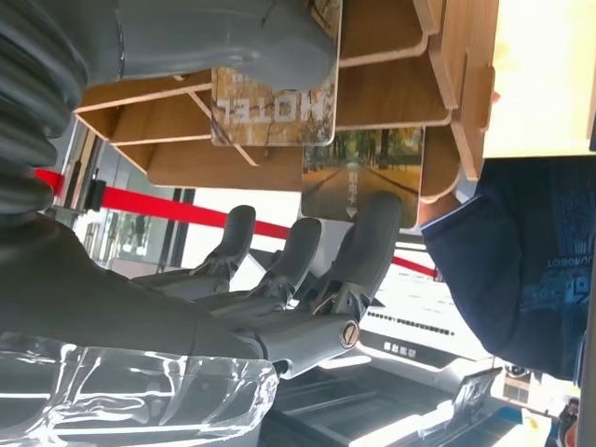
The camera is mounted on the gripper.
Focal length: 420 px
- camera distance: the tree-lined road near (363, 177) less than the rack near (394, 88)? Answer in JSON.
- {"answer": false}
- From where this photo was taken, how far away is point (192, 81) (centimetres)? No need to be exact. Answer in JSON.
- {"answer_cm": 15}
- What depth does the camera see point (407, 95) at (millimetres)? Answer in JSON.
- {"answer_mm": 117}
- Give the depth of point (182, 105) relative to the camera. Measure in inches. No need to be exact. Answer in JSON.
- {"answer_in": 8}
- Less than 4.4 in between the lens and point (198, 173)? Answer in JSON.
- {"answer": false}
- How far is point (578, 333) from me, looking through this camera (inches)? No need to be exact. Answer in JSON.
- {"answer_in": 19}
